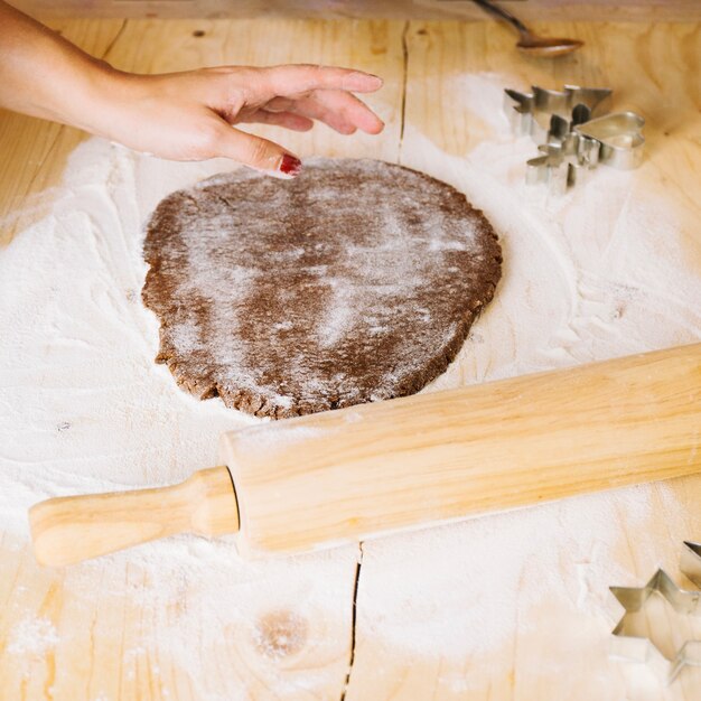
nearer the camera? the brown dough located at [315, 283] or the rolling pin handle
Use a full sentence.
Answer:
Comparing the brown dough located at [315, 283] with the rolling pin handle, the nearer to the camera is the rolling pin handle.
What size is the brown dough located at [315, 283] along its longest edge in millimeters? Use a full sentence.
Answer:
The real-world length of the brown dough located at [315, 283] comes to approximately 204 mm.
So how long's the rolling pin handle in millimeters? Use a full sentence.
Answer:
End to end, the rolling pin handle spans about 96 mm.
